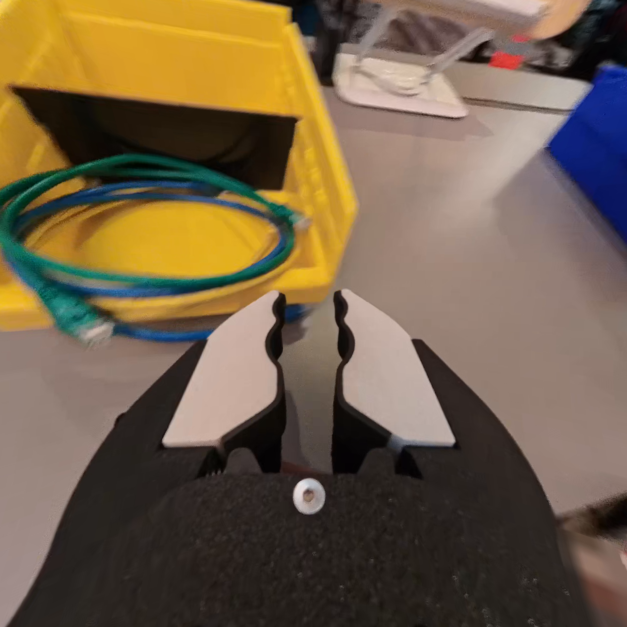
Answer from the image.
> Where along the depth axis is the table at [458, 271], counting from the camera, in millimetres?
282
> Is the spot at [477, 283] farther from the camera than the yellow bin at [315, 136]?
Yes.
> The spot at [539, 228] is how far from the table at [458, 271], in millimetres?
164
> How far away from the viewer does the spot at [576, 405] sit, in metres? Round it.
0.23
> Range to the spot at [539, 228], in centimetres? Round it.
34
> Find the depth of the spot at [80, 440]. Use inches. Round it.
6
